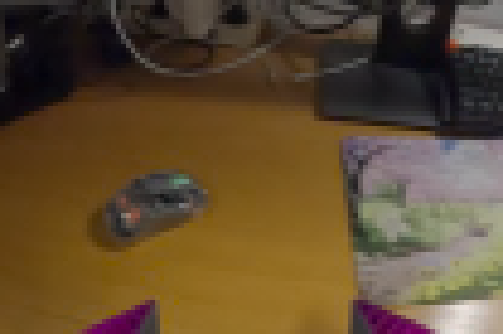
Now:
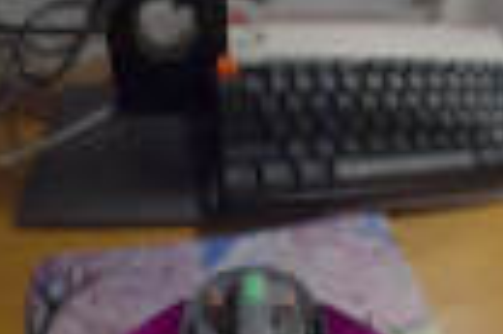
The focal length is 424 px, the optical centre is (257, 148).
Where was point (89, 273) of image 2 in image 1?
[379, 146]
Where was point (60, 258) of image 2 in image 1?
[358, 137]
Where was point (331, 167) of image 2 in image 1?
out of view
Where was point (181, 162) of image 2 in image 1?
[421, 96]
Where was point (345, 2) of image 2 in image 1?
out of view
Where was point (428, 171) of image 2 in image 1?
out of view
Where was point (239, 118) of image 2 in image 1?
[464, 74]
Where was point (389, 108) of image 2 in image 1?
out of view
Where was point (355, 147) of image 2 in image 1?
out of view
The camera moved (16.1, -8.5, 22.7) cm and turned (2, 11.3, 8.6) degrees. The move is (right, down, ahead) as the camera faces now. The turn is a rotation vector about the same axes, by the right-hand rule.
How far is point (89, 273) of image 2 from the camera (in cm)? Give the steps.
In image 1: (379, 146)
Lens distortion: too large to triangulate
Depth: about 26.8 cm
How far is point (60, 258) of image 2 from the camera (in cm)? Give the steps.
In image 1: (358, 137)
Lens distortion: too large to triangulate
Depth: about 27.5 cm
